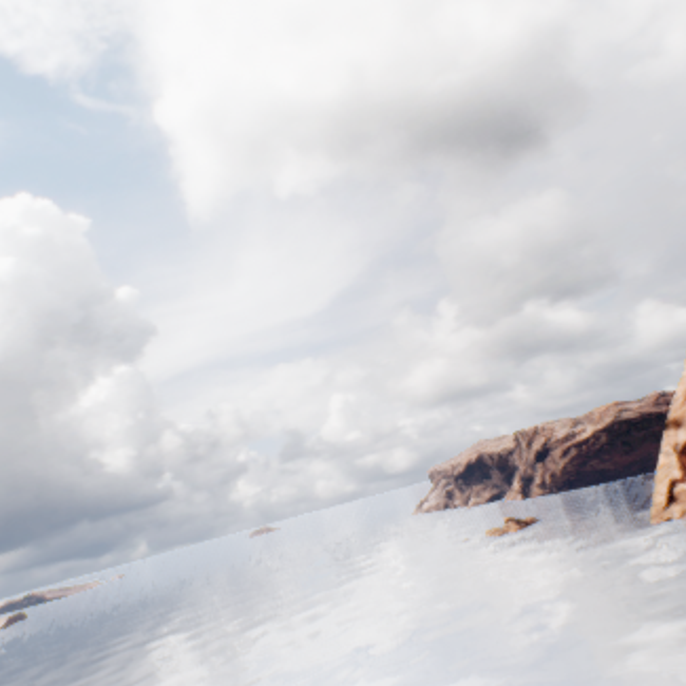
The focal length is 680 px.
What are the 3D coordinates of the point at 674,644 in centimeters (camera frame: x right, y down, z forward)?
(1989, 1838, 4110)

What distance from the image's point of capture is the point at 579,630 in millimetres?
48702

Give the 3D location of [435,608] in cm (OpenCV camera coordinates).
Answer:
(916, 2697, 6757)

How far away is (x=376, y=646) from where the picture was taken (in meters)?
58.9

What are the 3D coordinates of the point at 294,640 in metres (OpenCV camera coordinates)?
(-5.31, 31.73, 70.45)

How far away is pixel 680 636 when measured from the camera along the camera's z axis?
139 ft

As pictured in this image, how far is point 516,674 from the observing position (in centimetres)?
4305

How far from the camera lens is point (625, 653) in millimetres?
41722

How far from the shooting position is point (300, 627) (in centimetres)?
7606

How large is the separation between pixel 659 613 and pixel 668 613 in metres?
0.65

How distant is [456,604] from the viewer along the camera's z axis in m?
66.9

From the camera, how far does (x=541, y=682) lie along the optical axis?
1593 inches

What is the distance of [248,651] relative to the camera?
7121cm
